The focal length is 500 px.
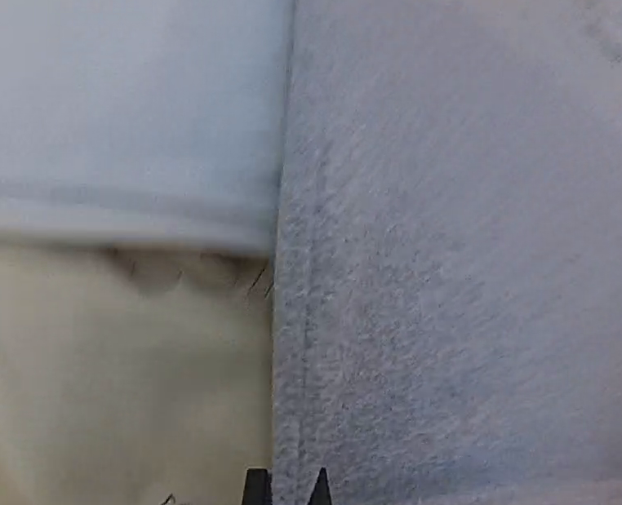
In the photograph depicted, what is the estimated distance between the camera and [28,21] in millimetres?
139

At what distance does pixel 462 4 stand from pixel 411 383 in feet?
0.56

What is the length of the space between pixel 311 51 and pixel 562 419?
0.17 m

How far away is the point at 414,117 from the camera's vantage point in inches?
6.96

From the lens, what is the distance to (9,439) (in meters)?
0.11

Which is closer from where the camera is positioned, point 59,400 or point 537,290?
point 59,400

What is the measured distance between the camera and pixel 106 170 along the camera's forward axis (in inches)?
5.56

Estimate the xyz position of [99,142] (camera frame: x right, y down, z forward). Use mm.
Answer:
(-63, -36, 142)

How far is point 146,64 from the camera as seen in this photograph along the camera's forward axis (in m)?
0.15

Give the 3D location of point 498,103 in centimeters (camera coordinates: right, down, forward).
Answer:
(7.9, -6.6, 19.7)

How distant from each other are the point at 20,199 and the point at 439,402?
14.4 cm

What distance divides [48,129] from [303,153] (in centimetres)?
8.0

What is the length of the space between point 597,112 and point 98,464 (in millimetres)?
270

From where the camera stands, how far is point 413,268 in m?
0.16

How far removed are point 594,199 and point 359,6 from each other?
0.13 metres

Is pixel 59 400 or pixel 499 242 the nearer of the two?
pixel 59 400

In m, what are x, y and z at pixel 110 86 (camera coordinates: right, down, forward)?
(-0.062, -0.055, 0.146)

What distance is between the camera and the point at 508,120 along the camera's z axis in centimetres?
19.8

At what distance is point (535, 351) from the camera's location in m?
0.17

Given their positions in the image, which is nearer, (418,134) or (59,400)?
(59,400)

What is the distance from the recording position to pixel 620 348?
0.19 metres
